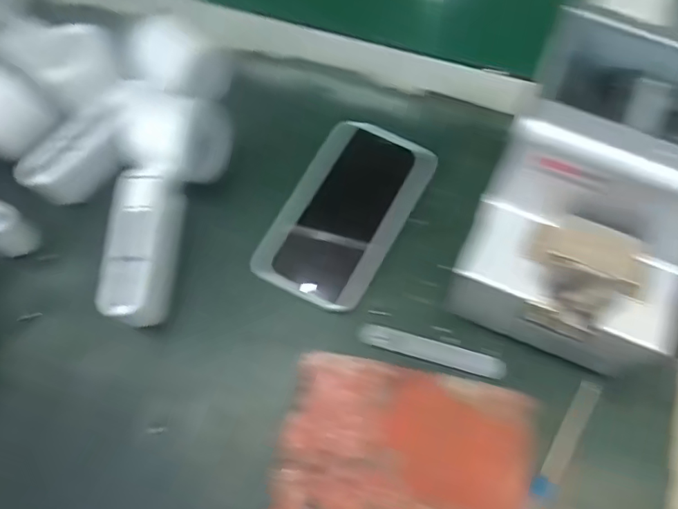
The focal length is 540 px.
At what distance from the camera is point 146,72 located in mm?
433

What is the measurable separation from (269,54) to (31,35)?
0.623 feet

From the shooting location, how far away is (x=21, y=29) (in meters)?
0.471

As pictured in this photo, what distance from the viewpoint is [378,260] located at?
39.3cm

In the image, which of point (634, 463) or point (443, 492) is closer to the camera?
point (443, 492)

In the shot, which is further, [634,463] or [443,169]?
[443,169]

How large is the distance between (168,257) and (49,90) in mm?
143

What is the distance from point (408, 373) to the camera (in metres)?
0.323

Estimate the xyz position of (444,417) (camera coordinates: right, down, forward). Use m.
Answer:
(0.065, 0.098, 0.312)

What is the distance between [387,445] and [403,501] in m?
0.033

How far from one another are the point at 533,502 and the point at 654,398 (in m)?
0.113

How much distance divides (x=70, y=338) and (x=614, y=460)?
0.383 meters

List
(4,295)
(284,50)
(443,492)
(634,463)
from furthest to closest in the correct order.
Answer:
(284,50) → (4,295) → (634,463) → (443,492)

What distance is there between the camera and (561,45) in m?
0.287

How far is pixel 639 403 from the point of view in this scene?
34.2 centimetres

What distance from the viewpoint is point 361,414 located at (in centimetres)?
31.4

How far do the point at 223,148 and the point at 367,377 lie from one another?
0.209 m

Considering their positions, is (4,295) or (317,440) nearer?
(317,440)

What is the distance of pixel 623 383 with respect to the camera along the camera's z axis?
0.346 m

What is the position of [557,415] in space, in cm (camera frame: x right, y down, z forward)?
(14.7, 10.8, 34.1)

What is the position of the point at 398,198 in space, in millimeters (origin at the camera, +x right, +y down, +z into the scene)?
(47, -41, 409)

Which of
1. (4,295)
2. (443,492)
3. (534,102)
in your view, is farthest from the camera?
(4,295)

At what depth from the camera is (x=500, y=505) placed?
29.2 cm
